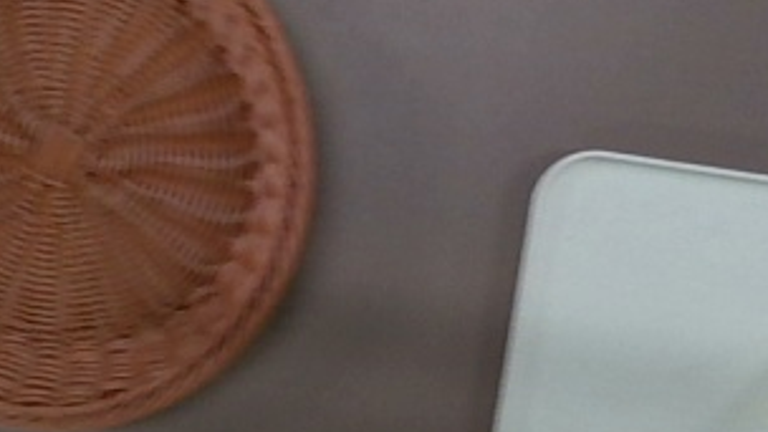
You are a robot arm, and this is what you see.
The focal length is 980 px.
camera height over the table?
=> 0.556 metres.
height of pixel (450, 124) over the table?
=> 0.000 metres.
